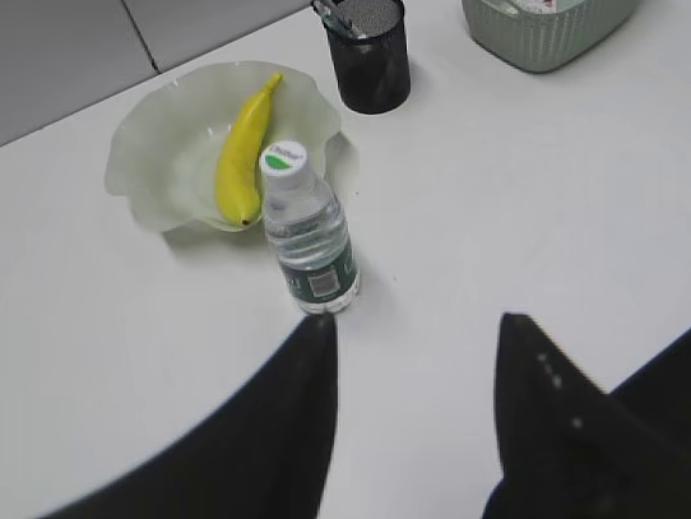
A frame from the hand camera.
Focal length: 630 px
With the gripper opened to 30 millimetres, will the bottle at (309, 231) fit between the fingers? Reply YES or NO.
NO

